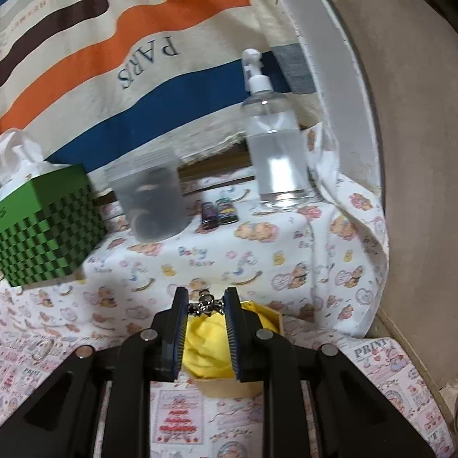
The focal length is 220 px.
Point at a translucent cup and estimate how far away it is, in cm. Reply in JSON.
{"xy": [151, 197], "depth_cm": 24.2}
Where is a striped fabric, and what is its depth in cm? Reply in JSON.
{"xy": [73, 77], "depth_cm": 21.7}
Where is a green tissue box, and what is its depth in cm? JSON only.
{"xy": [38, 225], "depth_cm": 20.8}
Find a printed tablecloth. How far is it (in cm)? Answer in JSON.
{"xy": [242, 253], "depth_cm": 23.8}
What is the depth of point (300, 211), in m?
0.23
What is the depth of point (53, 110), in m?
0.24
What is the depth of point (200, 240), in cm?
24.2
